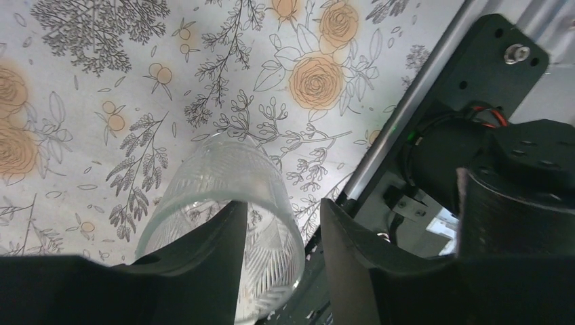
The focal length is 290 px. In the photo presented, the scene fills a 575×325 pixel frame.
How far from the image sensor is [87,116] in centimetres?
19.1

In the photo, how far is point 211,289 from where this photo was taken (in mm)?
79

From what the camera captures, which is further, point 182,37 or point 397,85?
point 397,85

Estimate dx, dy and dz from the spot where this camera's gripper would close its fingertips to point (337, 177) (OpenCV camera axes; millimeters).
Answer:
(41, -9, 87)

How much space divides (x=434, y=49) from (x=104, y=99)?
0.233m

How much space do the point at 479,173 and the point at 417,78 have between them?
0.363ft

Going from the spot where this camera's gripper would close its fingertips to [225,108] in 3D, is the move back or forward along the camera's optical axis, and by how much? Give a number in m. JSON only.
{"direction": "forward", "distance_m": 0.052}

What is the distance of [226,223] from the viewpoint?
0.344 feet

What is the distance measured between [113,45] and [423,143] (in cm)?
22.1

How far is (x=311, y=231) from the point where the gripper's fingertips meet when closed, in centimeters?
11.0

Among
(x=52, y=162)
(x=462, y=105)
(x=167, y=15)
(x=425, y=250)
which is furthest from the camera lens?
(x=425, y=250)

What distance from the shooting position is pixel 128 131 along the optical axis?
198mm

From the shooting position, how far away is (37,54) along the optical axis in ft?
0.571

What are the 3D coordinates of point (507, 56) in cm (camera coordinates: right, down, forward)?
(15.8, -7.9, 20.9)

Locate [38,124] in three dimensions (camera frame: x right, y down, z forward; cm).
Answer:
(-16.4, -2.7, 18.8)

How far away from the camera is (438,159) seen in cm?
20.5

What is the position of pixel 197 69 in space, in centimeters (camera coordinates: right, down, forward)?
(-6.0, -6.3, 18.9)

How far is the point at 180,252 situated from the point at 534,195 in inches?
5.25

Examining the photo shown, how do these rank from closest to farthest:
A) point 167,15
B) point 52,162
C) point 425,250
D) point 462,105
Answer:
point 167,15, point 52,162, point 462,105, point 425,250

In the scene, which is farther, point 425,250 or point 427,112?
point 425,250

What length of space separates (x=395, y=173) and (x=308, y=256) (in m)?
0.104

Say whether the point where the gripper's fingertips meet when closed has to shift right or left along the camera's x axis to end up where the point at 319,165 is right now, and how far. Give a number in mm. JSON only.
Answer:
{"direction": "right", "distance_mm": 26}

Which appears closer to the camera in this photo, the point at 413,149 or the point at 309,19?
the point at 309,19

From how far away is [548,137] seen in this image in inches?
5.26

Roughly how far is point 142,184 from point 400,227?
21.4cm

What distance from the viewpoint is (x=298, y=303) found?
0.275 metres

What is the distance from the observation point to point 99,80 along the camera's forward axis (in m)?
0.184
